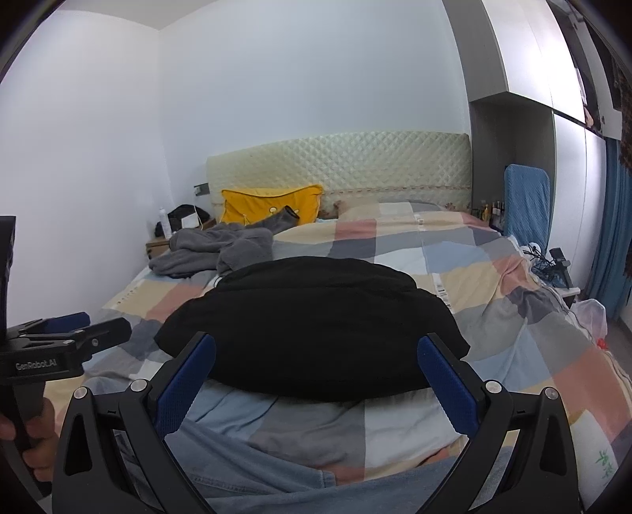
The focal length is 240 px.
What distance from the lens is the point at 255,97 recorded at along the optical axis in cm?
132.0

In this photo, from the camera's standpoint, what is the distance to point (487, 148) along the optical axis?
3.696 feet

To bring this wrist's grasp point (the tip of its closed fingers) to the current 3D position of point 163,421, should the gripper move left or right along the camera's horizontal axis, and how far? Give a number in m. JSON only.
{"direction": "left", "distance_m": 0.053}

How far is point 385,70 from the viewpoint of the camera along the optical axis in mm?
1113

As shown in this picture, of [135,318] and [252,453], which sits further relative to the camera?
[135,318]

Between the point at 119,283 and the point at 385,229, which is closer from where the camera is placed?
the point at 385,229

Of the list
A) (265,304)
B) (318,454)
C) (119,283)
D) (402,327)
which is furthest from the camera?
(119,283)

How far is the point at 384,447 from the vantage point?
0.260m

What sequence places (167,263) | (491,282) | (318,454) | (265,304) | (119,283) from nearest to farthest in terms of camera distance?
(318,454), (265,304), (491,282), (167,263), (119,283)

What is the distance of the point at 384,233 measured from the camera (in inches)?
39.28

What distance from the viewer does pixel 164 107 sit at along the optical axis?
1392 millimetres

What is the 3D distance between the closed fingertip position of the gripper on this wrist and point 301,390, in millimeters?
256

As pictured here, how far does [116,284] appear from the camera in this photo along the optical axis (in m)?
1.180

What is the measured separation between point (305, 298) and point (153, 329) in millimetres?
502

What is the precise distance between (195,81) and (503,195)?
2.346m

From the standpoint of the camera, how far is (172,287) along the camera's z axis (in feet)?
2.718

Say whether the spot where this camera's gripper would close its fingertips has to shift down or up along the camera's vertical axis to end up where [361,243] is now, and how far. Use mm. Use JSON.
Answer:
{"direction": "up", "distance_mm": 118}

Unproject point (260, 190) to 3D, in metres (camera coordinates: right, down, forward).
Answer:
(-0.324, -0.448, 1.414)

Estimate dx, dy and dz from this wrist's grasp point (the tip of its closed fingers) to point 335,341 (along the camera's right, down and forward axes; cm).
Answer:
(3.1, 7.7, 21.6)

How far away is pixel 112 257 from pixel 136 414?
164.8 centimetres

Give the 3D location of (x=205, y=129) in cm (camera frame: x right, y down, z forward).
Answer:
(-78.4, -97.6, 145.5)

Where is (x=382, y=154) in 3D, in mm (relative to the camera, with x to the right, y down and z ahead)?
(406, -639, 1280)

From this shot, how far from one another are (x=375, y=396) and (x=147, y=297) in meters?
0.856

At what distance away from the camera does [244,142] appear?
1458 millimetres

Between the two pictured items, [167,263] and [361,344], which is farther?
[167,263]

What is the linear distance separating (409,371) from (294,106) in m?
1.553

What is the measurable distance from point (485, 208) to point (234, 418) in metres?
1.655
